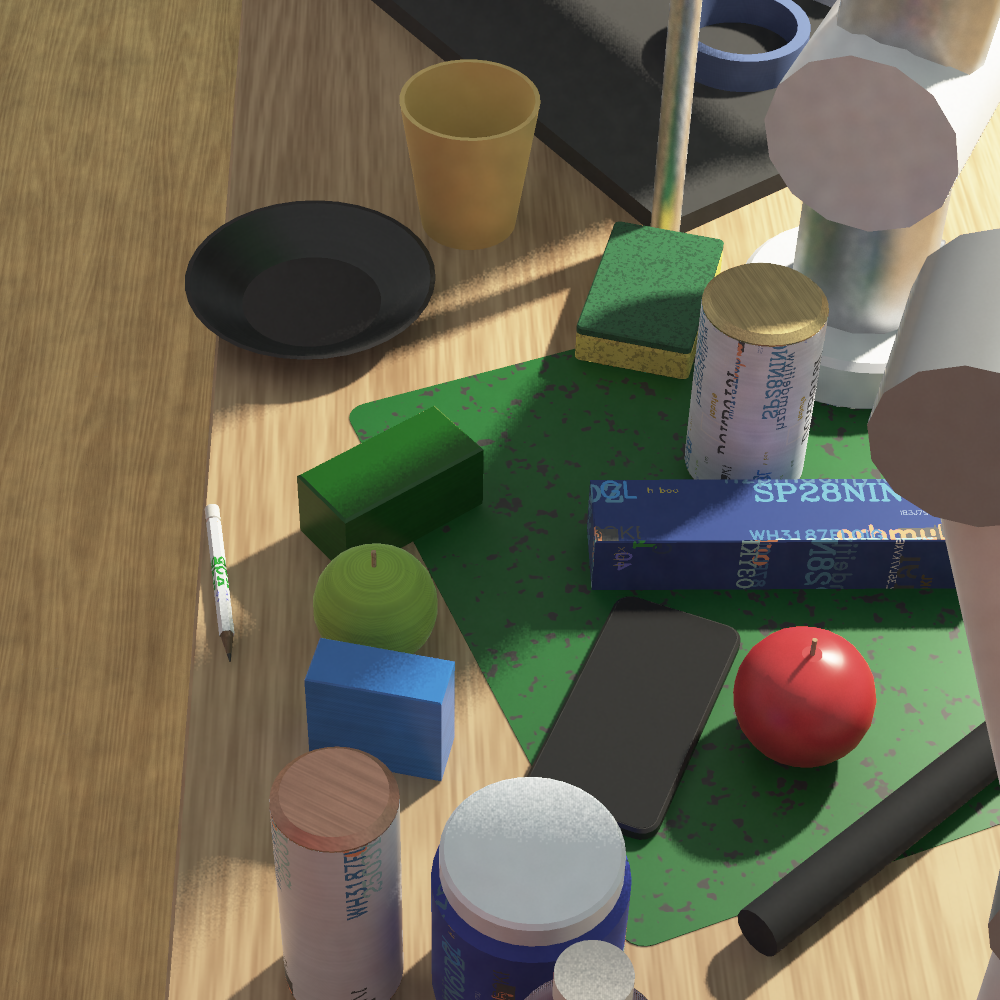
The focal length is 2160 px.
Find which of the box seen at (382, 705) and the surface at (369, 257) lies farther from the camera.
Answer: the surface at (369, 257)
Estimate, in the real 3D scene, the distance from the cup seen at (469, 170) to the box seen at (382, 705).
Answer: about 39.9cm
What distance separates the cup seen at (469, 170) from the camera?
Answer: about 128.5cm
